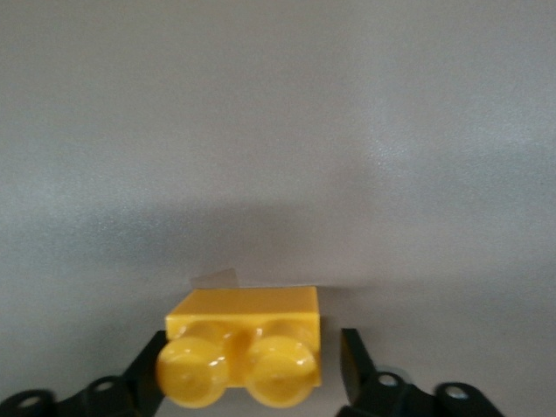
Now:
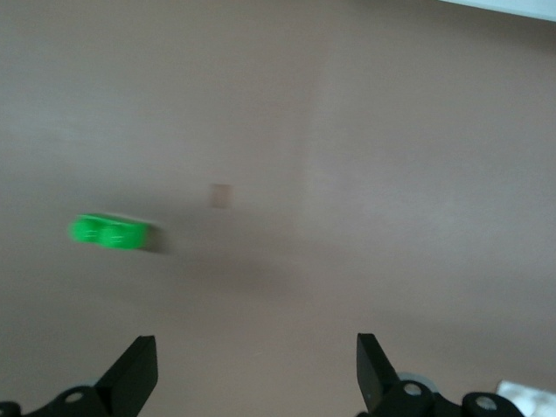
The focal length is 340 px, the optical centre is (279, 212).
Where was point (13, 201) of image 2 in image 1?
out of view
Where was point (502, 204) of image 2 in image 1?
out of view
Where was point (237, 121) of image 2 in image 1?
[204, 117]
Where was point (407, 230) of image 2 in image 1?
out of view
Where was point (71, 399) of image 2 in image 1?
on the gripper
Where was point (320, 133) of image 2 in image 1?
[407, 76]
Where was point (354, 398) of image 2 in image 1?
out of view
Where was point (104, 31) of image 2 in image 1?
out of view
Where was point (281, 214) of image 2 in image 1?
[381, 295]
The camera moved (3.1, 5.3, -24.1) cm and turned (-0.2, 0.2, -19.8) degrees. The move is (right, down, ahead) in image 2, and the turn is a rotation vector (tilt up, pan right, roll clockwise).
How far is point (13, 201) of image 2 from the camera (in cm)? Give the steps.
In image 1: out of view, so can't triangulate
Estimated depth ≈ 42.6 cm
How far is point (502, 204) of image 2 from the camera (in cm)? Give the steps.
In image 1: out of view, so can't triangulate
Estimated depth ≈ 39.5 cm
